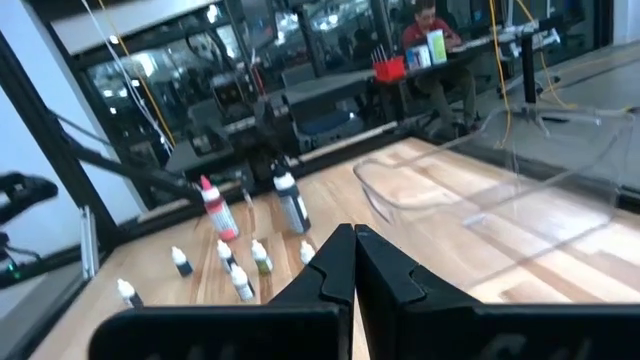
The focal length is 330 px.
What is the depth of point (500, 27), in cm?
281.9
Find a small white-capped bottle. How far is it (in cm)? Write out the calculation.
Position in the image: (178, 256)
Opposite edges: (173, 246), (188, 275)
Size in pixels = √((188 - 173)² + (275 - 246)²) = 33 px
Real size ≈ 5.0 cm
Distance = focal length · real size / size in pixels = 330 · 5.0 / 33 = 50.0 cm
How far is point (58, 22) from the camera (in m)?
2.355
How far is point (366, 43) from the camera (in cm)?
296.2
